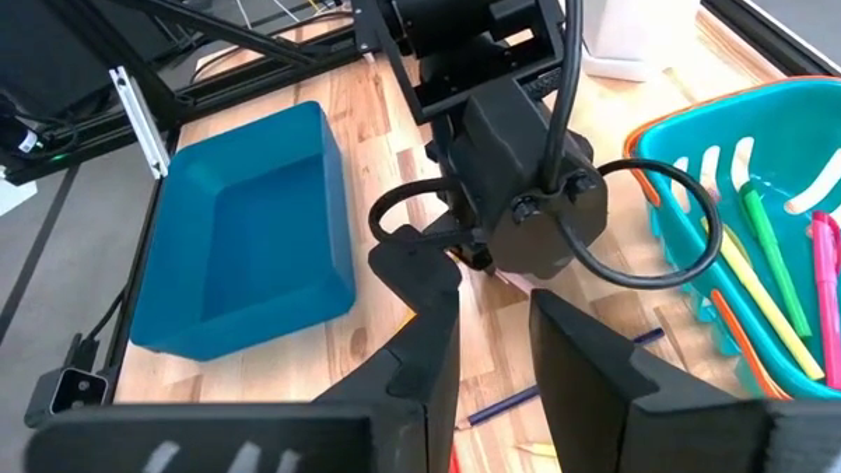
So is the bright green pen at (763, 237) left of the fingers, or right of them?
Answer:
right
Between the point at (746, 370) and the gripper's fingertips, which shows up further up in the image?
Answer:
the gripper's fingertips
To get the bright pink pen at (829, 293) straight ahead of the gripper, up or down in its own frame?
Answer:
down
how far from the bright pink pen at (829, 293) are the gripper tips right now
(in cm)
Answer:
33 cm
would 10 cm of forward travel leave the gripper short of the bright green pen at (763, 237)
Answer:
yes
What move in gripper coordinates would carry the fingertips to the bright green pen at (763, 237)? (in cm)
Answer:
right by 23 cm / down by 8 cm / forward by 24 cm
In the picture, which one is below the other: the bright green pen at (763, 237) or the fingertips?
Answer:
the fingertips
